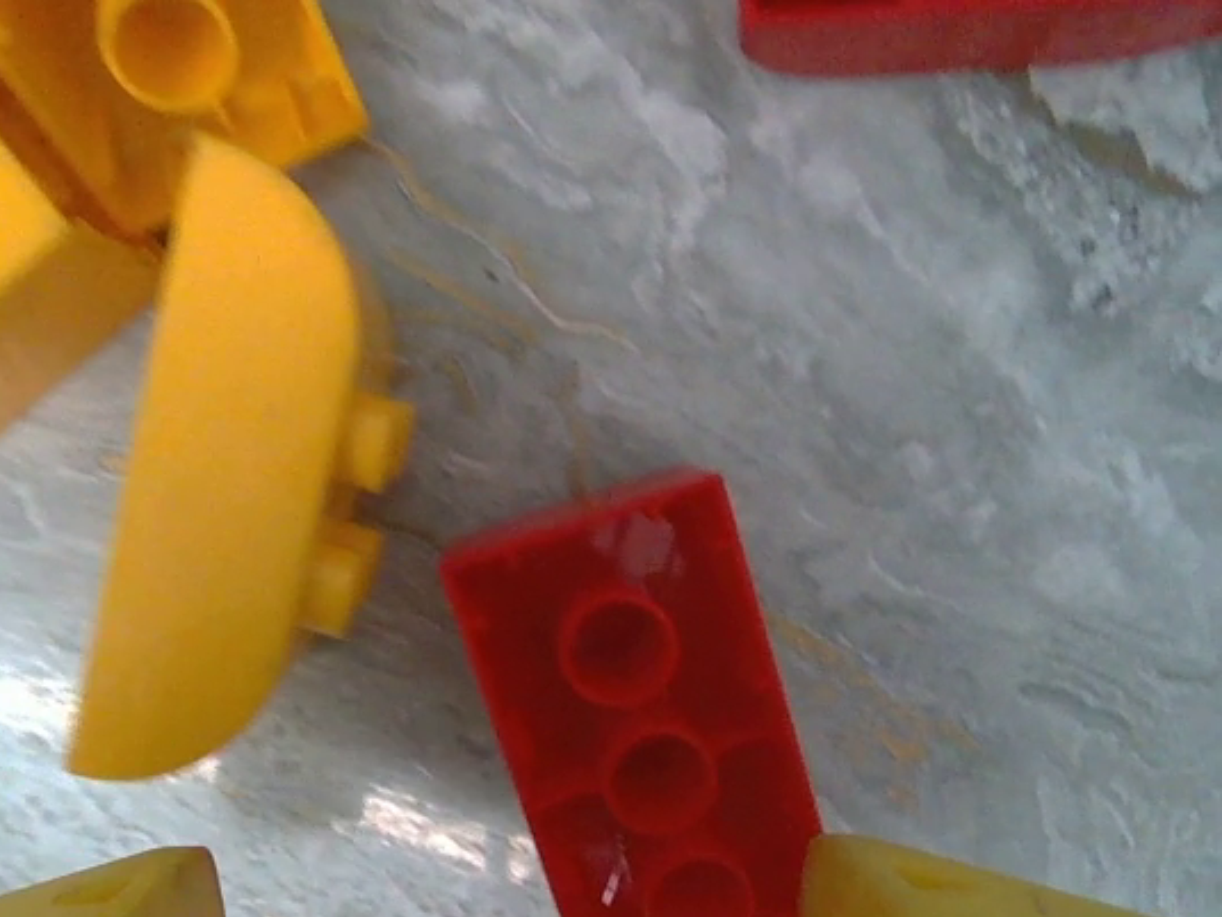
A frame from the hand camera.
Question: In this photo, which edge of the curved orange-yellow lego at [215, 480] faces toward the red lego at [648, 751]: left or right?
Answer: right

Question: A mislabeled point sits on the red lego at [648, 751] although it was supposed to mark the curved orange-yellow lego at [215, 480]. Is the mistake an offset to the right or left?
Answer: right

